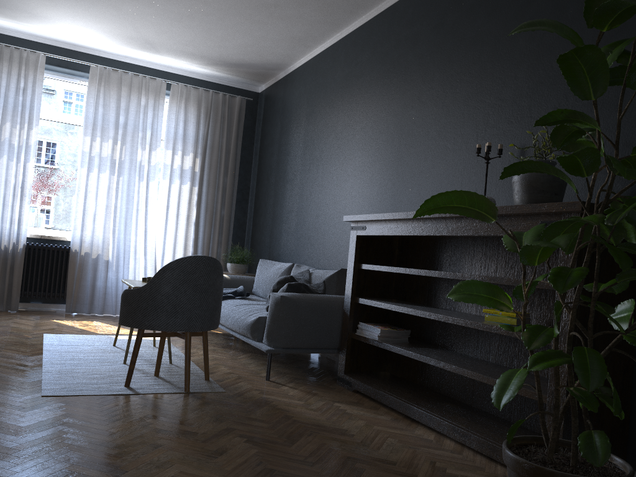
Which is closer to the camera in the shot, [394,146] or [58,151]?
[394,146]

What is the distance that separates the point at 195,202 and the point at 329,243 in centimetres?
235

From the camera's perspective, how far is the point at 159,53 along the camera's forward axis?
6.21 m

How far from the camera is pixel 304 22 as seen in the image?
199 inches

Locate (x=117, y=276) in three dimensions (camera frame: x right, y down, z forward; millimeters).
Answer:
(-2281, 328, 6270)

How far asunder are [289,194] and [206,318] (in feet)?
9.47

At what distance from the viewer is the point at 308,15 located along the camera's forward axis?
4.90m

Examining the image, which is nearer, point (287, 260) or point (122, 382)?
point (122, 382)

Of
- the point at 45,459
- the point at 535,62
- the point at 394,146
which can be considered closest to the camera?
the point at 45,459

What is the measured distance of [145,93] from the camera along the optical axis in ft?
21.0

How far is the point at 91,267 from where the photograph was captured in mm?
6135

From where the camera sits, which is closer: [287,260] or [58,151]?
[287,260]

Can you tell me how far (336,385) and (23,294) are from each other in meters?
3.94

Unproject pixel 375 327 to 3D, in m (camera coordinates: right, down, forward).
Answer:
(0.37, 0.51, 3.54)

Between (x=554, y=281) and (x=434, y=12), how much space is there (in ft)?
9.64

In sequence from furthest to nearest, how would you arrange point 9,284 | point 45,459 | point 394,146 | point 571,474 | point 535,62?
point 9,284, point 394,146, point 535,62, point 45,459, point 571,474

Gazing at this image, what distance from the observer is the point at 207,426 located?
2.65m

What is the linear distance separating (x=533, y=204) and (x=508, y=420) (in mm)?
1231

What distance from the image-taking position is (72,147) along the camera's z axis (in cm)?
642

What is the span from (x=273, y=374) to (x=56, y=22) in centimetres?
429

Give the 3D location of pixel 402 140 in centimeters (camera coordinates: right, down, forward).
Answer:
(63, -80, 413)

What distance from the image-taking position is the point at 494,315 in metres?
2.79

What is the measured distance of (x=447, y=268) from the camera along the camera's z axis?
3464 mm
